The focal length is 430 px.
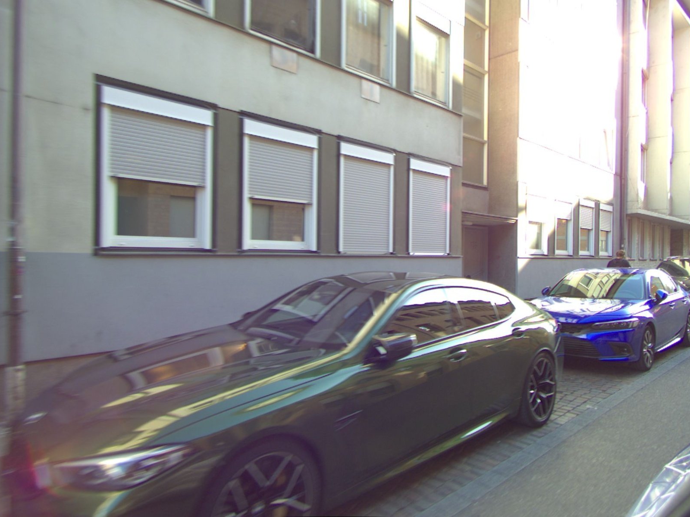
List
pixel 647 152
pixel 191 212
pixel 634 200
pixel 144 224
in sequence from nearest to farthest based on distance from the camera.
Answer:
pixel 144 224
pixel 191 212
pixel 634 200
pixel 647 152

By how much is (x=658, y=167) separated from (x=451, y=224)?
13953 millimetres

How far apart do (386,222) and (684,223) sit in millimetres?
20384

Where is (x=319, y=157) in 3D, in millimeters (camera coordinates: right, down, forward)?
(-376, -1403, 6134)

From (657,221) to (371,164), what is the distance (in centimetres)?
1741

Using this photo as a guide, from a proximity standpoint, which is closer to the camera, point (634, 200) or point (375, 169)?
point (375, 169)

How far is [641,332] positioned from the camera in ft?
19.4

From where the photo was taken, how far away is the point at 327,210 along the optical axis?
6.25 metres

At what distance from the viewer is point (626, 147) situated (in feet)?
47.8

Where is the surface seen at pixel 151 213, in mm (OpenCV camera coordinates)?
(-2171, -484, 4739)

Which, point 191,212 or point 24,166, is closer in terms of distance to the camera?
point 24,166

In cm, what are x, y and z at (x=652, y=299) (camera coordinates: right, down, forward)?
(457, 58, 649)

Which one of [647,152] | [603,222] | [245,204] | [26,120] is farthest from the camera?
[647,152]

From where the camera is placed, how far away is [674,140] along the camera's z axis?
61.9 feet

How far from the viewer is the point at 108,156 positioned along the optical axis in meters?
4.36

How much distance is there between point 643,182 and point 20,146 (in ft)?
60.7

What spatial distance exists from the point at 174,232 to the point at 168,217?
6.8 inches

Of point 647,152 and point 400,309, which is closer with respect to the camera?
point 400,309

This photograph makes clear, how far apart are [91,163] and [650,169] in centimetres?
1987

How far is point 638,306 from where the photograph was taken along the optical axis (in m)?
6.26

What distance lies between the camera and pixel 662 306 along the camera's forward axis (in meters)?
6.54

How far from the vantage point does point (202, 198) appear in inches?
200

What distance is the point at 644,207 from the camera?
14.9 meters
